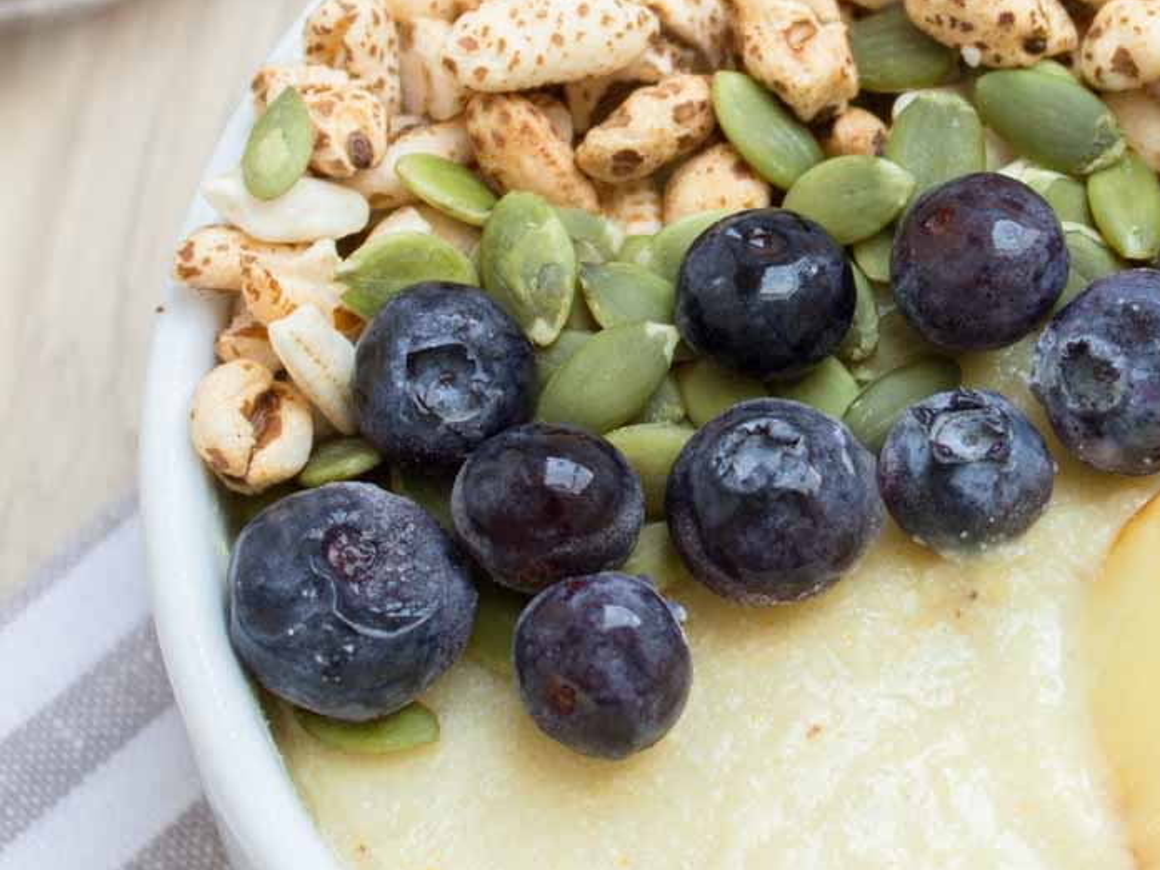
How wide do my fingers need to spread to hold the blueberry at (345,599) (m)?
0.018 m

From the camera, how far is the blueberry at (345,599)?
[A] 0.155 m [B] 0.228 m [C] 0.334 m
[C] 0.334 m

